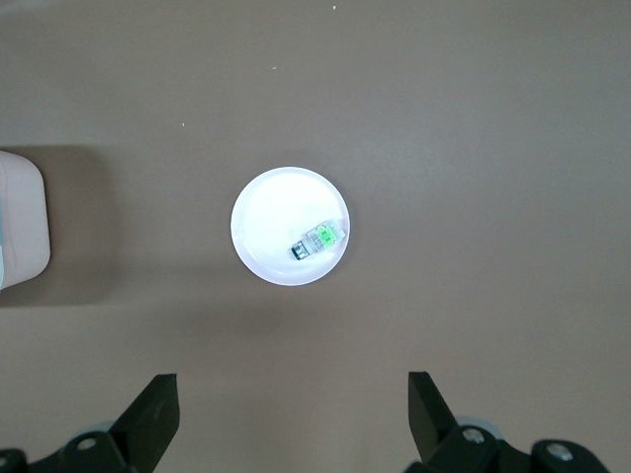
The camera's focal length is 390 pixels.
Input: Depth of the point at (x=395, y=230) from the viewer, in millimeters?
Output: around 621 millimeters
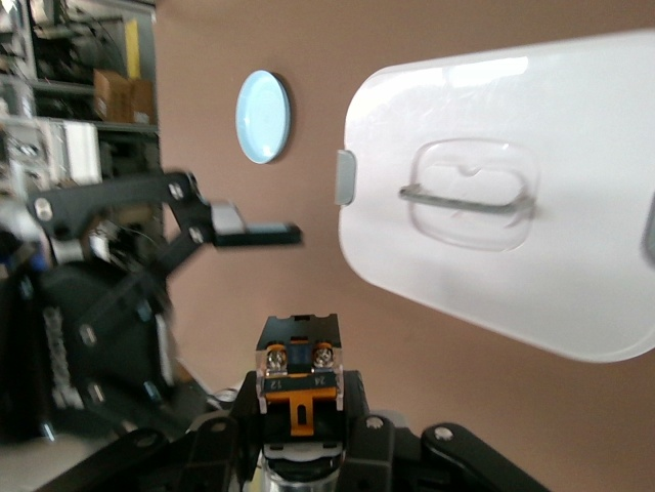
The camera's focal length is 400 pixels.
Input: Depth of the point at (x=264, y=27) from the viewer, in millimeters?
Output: around 807 millimeters
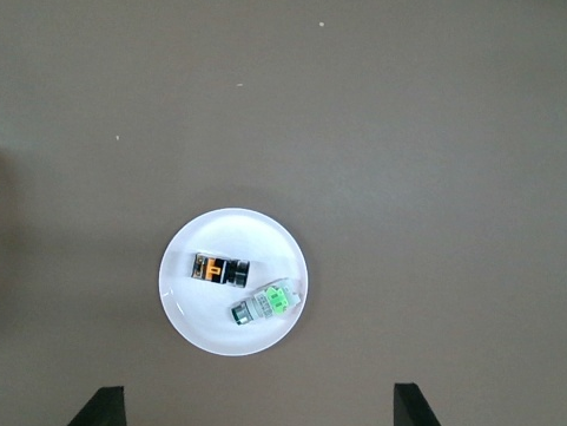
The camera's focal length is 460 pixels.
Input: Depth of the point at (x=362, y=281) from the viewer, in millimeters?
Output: around 583 millimeters
